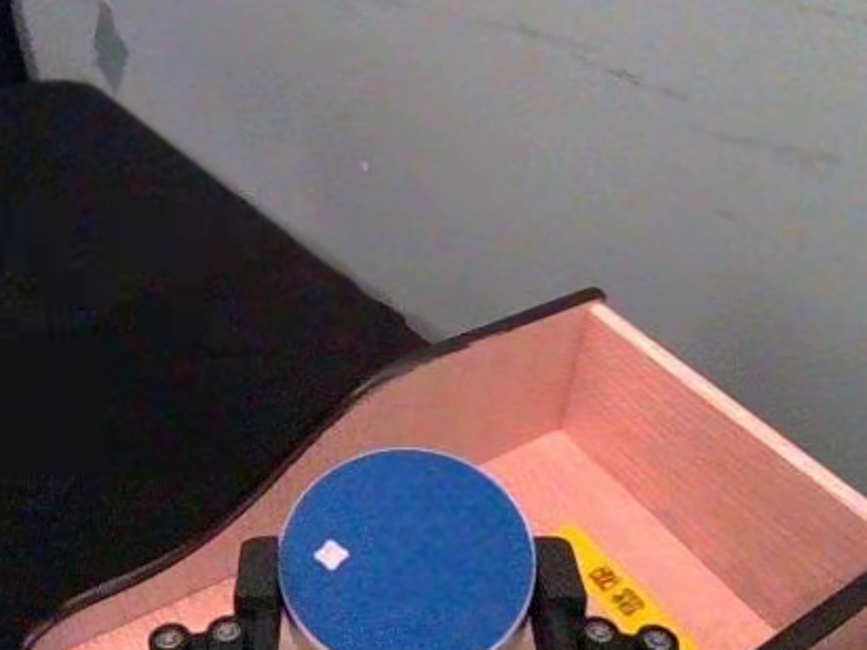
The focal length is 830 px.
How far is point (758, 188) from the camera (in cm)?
27.9
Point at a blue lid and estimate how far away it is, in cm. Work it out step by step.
Location: (408, 560)
Opposite edges: (279, 562), (534, 562)
Size in pixels = 534 - 279 = 255 px
Real size ≈ 4.6 cm
Distance from the camera = focal length * real size / size in pixels = 830 * 4.6 / 255 = 15.0 cm
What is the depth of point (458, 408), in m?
0.252
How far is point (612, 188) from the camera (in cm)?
32.9
